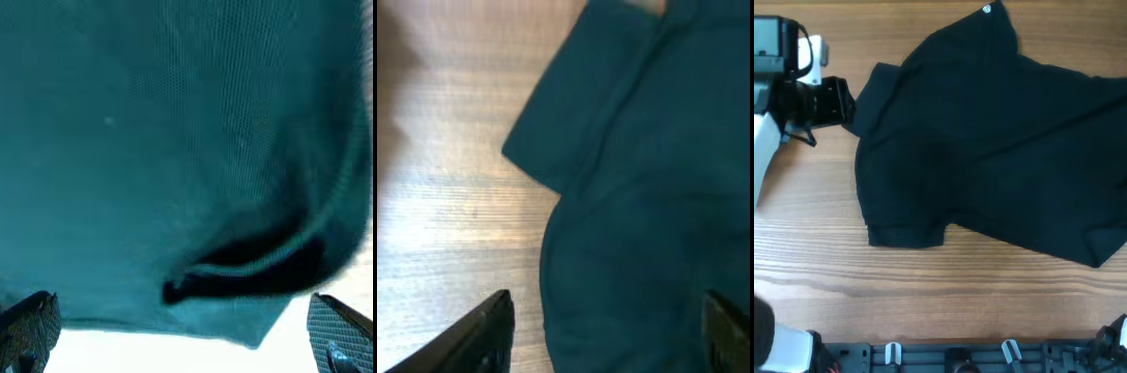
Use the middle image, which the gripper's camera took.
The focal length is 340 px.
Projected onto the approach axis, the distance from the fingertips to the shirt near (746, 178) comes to 222 mm.
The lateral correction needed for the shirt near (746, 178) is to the right.
